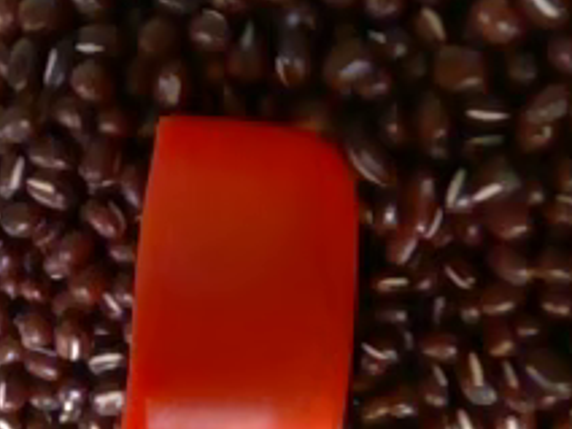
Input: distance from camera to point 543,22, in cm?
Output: I'd estimate 11.6 cm.
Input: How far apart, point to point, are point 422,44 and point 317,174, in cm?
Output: Best guess: 2.3 cm.
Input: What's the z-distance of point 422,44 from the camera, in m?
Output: Maybe 0.121 m.
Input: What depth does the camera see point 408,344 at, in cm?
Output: It's roughly 13.3 cm from the lens.
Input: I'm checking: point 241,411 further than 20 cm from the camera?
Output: Nope.
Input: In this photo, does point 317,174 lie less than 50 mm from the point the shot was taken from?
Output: Nope.
